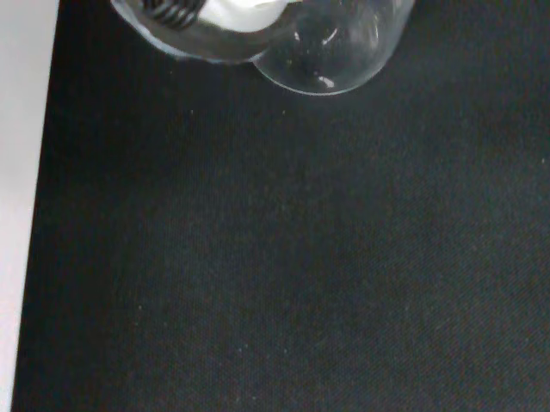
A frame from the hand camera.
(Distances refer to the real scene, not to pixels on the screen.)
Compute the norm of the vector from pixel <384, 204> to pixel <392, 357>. 0.042 m
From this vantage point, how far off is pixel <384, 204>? 0.149 m
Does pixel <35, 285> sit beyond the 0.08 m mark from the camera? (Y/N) Y
